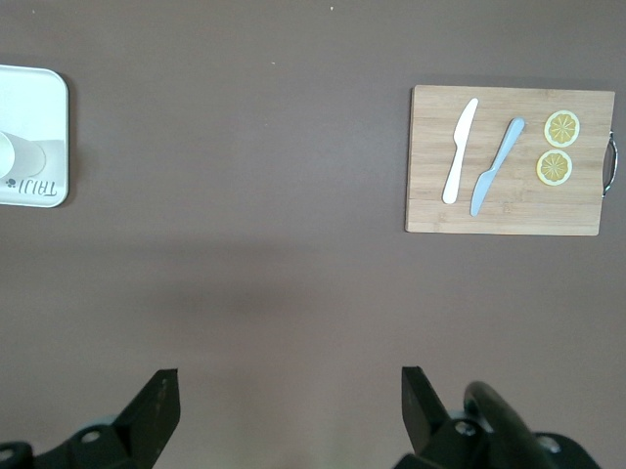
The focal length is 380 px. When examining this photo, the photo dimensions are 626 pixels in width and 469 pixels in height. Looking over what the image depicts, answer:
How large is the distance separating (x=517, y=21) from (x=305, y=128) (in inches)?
15.14

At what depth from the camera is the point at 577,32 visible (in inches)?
24.03

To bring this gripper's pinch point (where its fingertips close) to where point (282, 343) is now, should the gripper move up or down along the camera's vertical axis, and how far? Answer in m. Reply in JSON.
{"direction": "down", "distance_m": 0.130}

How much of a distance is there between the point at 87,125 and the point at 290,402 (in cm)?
58.7

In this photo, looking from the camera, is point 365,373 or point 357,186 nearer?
point 357,186

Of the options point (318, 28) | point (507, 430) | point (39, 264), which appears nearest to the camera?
point (507, 430)

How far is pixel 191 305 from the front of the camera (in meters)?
0.656

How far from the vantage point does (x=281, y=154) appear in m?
0.626

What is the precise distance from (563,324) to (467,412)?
66.2cm

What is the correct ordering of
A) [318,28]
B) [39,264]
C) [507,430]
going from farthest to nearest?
[39,264] > [318,28] > [507,430]

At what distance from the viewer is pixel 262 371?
2.207 feet

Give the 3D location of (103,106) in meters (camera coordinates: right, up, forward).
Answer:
(-0.346, 0.212, 0.611)

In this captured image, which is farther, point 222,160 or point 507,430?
point 222,160

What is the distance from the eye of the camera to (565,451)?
0.091 m

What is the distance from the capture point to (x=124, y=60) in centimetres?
60.3

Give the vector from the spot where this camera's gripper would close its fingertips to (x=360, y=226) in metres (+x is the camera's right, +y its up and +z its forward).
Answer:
(0.087, 0.077, 0.480)

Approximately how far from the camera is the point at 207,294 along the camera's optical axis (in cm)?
65.4

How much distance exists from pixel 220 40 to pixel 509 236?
0.581m

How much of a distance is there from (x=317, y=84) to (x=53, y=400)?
72.2cm

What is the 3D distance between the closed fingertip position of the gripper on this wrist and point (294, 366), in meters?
0.538

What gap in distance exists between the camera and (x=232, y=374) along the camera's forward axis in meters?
0.672

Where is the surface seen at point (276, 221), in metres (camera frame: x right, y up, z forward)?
(-0.066, 0.025, 0.640)

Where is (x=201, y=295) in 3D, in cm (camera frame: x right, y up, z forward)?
(-19.8, -10.3, 65.4)

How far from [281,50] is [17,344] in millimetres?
681

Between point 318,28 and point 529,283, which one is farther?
point 529,283

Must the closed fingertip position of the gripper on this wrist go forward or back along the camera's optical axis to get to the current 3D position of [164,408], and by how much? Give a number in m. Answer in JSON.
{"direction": "back", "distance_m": 0.028}

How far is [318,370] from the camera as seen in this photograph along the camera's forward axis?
0.674 metres
